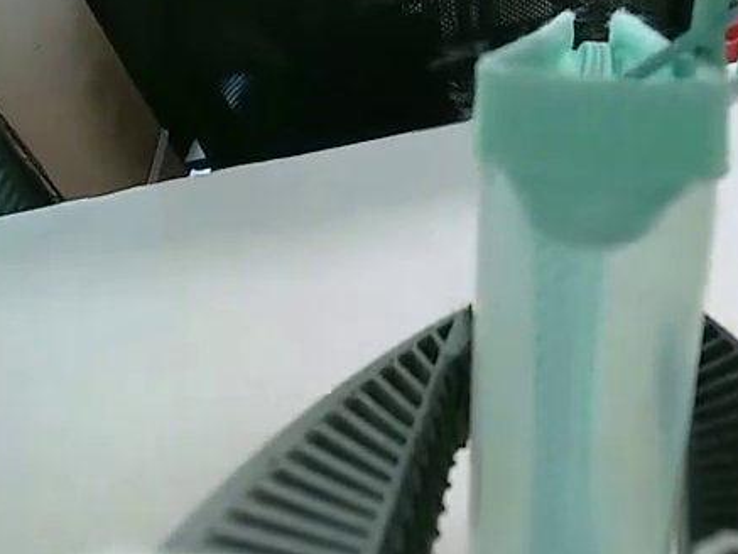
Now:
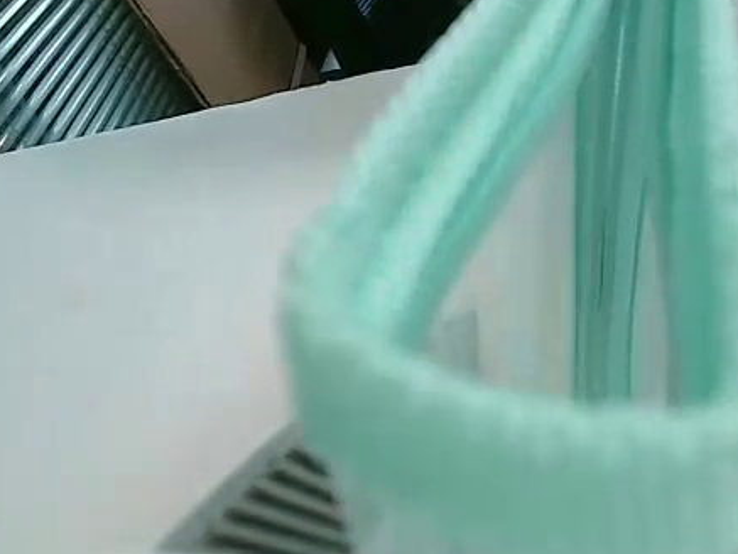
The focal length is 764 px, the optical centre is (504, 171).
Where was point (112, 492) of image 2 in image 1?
out of view
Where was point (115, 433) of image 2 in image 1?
out of view
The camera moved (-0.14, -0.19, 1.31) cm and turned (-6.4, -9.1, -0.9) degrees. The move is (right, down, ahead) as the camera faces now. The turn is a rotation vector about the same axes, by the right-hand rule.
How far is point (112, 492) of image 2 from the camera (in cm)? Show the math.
In image 1: out of view, so can't triangulate
Depth ~ 26.6 cm
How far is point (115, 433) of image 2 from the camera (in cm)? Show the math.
In image 1: out of view, so can't triangulate
Depth ~ 28.2 cm
